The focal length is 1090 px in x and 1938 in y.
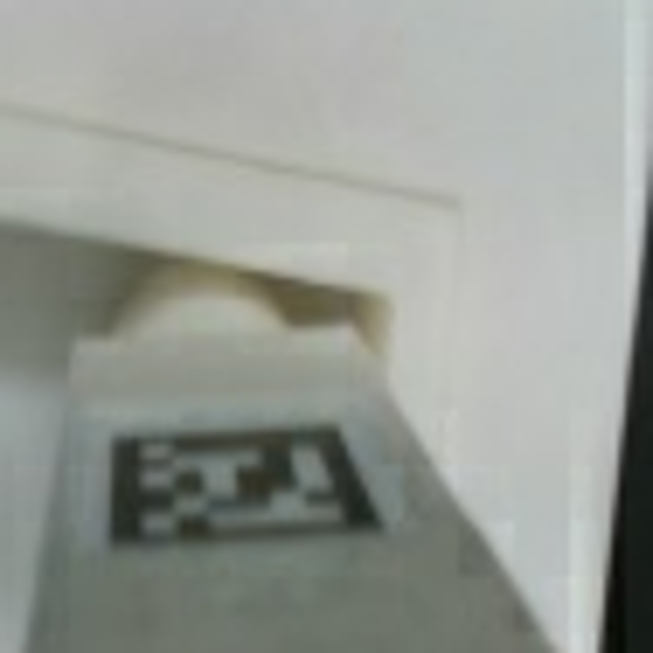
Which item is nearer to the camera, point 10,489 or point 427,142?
point 427,142

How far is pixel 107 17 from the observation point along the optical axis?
0.12 meters

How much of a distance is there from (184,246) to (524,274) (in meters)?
0.04

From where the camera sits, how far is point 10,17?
0.388ft

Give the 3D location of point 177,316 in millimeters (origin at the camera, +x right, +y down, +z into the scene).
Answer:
(-17, -1, 127)

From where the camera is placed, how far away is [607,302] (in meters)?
0.13

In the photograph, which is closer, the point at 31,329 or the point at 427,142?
the point at 427,142

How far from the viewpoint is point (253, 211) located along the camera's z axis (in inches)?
4.86

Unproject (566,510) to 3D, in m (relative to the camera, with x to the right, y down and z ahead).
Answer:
(0.027, 0.012, 0.131)

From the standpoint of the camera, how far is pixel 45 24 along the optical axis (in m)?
0.12

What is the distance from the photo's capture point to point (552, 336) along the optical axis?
129 millimetres

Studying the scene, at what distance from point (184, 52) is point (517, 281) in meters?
0.04

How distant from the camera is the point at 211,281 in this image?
0.13 metres

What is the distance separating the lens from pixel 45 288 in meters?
0.15

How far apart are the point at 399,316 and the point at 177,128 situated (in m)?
0.03

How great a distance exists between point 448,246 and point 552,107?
14 millimetres

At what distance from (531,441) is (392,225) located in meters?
0.02

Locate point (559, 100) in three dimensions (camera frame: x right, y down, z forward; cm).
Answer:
(2.5, -1.4, 12.7)

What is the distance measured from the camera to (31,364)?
0.15 meters

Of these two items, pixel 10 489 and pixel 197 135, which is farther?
pixel 10 489

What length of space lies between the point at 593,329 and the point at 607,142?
1.2 centimetres
